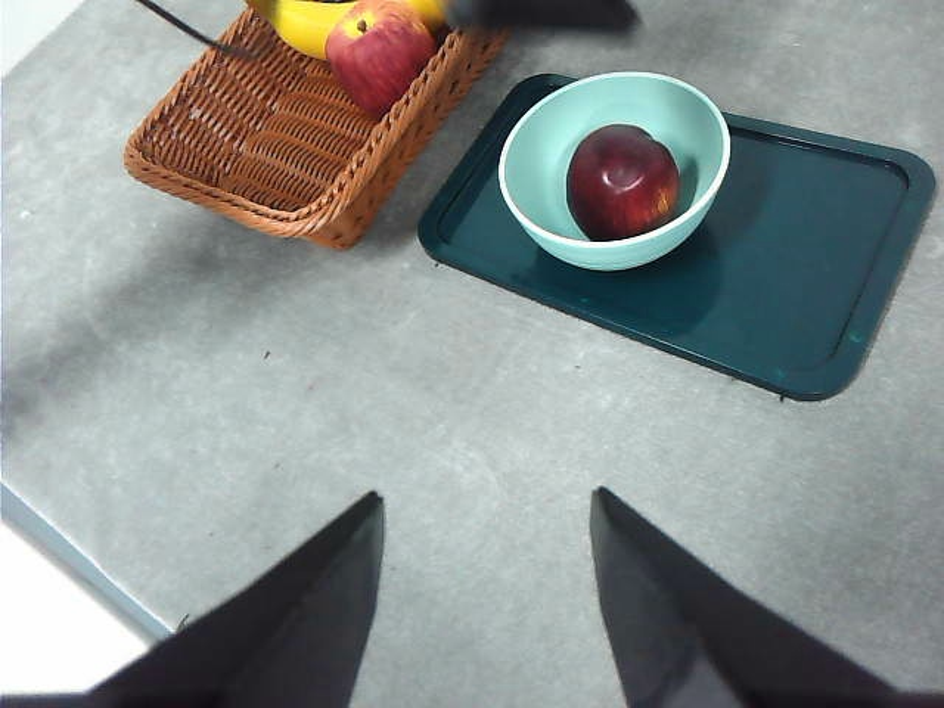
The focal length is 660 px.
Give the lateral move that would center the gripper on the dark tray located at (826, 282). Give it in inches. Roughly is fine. Should be 7 in right.
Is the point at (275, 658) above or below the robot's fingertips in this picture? In the picture, the point at (275, 658) is below the robot's fingertips.
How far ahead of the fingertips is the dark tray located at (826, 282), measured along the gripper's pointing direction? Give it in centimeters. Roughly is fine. I'd say 24 cm.
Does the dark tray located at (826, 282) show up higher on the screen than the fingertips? Yes.
